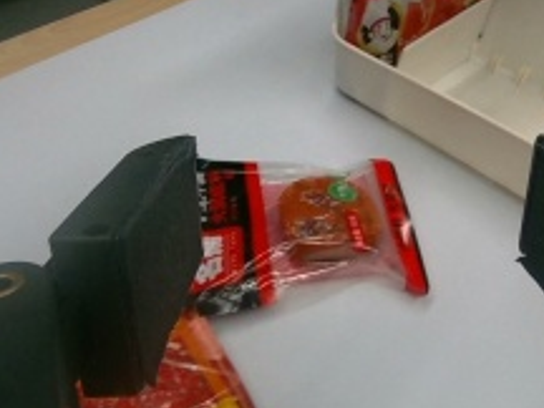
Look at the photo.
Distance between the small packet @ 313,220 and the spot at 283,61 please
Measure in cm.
19.1 centimeters.

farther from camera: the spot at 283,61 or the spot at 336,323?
The spot at 283,61.

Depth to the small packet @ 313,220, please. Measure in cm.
31.0 centimeters.

